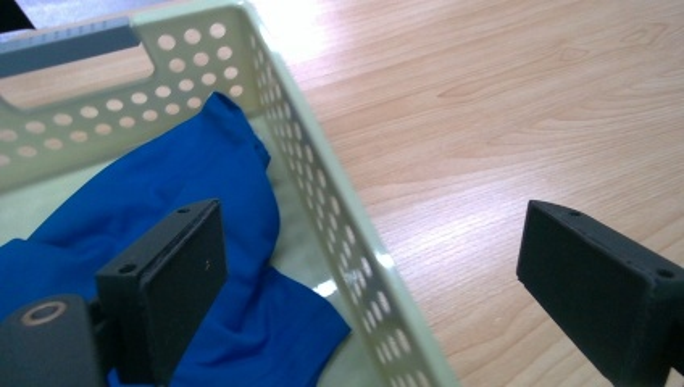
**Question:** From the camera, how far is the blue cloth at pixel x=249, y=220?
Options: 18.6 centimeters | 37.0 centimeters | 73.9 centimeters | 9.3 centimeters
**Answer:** 18.6 centimeters

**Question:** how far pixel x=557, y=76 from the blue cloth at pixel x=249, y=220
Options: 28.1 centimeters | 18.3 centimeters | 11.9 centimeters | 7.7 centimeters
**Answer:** 28.1 centimeters

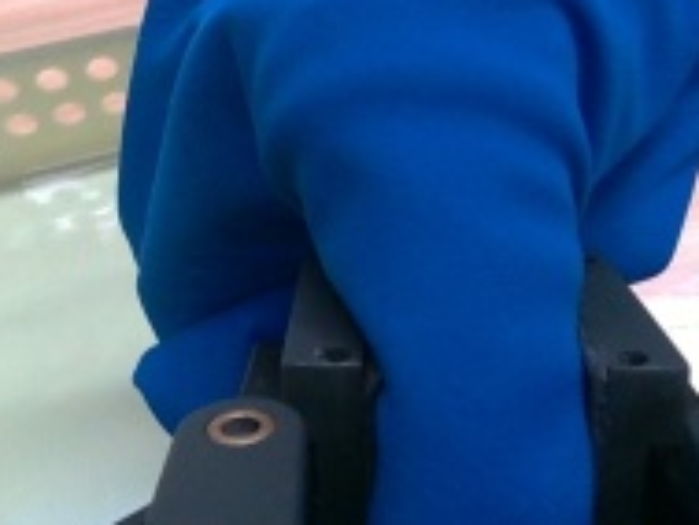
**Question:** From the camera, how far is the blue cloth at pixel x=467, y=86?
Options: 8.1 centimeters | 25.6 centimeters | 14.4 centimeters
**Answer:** 8.1 centimeters

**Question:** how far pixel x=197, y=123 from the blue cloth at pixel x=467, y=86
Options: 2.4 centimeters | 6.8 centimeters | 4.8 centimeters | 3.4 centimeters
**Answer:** 3.4 centimeters

